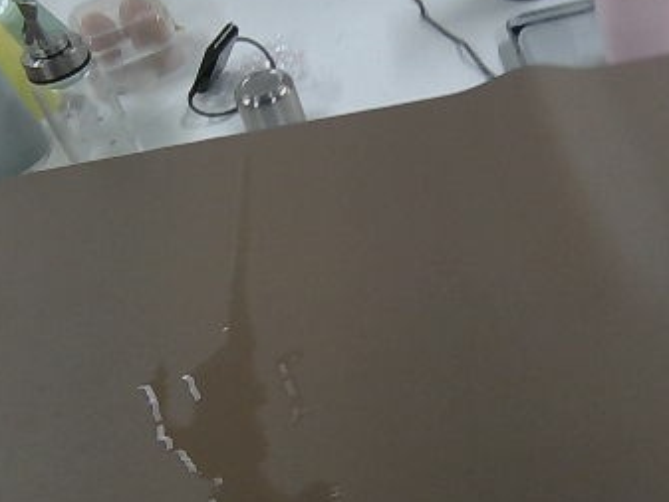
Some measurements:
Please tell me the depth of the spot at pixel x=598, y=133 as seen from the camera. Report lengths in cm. I'd estimate 60.2 cm.
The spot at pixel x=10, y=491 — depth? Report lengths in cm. Close to 51.1 cm.
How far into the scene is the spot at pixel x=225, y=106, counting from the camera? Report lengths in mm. About 924 mm from the camera.
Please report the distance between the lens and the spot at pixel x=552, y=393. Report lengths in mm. It's roughly 466 mm from the lens.
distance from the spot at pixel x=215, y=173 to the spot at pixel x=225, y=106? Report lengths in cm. They're about 26.3 cm apart.
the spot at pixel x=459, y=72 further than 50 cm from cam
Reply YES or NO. YES
